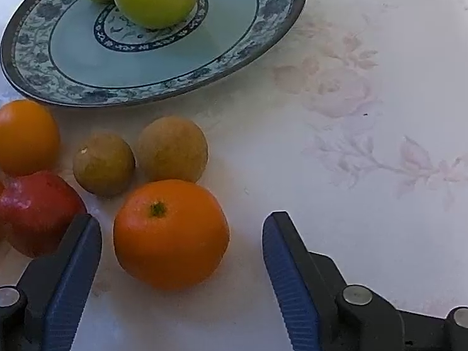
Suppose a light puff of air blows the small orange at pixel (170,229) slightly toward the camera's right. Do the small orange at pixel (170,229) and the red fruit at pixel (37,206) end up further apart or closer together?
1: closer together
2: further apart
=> 2
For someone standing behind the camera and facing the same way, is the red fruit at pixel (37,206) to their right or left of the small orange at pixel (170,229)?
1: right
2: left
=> 2
